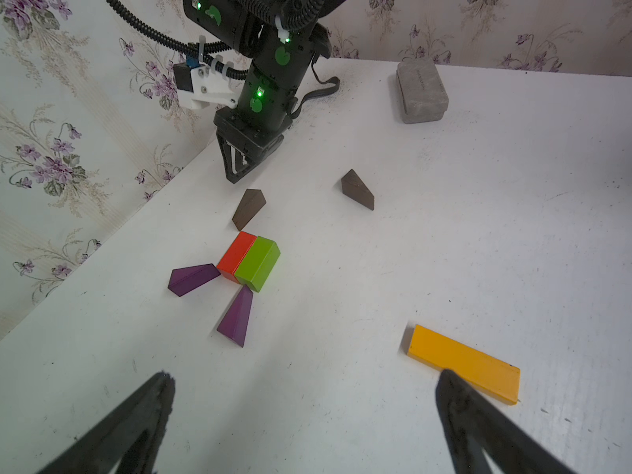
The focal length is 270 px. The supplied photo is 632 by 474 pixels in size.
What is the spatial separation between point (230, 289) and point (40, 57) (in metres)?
0.402

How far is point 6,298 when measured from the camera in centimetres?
38.5

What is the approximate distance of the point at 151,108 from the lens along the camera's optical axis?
0.487m

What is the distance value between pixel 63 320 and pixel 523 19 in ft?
3.075

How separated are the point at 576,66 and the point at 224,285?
0.758m

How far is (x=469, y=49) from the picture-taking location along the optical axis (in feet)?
1.991

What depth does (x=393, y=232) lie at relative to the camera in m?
0.364

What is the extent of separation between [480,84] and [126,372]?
0.712m

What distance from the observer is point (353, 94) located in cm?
57.1

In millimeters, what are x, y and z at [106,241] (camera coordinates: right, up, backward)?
(-391, -7, -479)

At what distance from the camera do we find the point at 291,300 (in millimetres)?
334

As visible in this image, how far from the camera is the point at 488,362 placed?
0.834 feet

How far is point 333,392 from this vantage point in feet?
0.891

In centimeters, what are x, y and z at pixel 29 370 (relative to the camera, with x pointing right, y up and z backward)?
(-37.9, -16.5, -33.6)

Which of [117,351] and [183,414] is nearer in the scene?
[183,414]

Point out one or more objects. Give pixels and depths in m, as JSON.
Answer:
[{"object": "grey eraser-like block", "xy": [422, 91], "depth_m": 0.476}, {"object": "orange bar", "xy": [463, 360], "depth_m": 0.258}]

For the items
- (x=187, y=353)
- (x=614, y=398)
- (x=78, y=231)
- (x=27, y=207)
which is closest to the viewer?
(x=614, y=398)

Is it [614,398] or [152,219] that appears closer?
[614,398]
